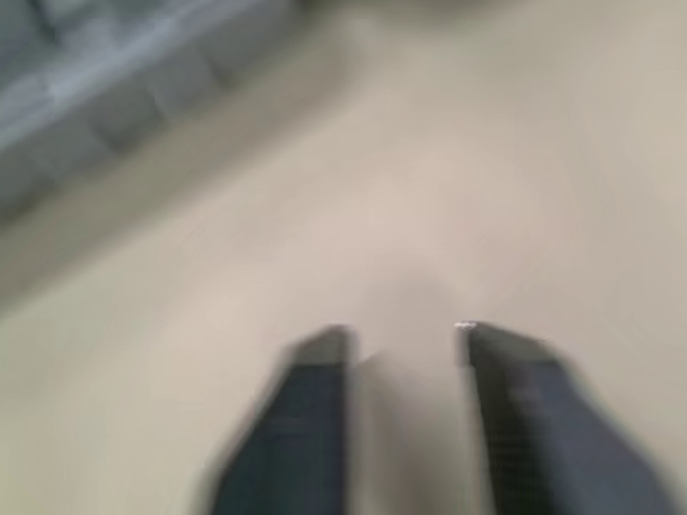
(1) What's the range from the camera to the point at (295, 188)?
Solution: 12.0 cm
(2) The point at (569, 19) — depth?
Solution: 12.6 cm
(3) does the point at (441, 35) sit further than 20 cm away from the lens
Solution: No
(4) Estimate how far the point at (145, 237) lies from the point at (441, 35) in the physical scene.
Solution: 7.3 cm
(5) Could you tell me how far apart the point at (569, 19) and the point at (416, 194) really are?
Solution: 5.0 cm
